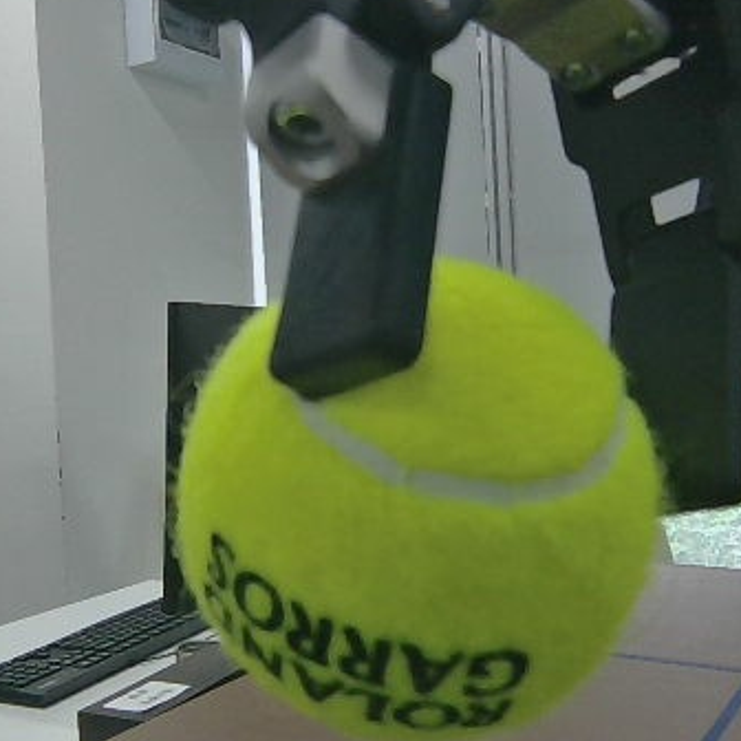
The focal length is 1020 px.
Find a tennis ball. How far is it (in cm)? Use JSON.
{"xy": [417, 550], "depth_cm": 13.0}
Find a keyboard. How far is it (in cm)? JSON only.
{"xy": [54, 671], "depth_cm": 125.1}
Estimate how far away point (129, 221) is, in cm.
257.4
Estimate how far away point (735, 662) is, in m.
0.90
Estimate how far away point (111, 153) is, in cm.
252.6
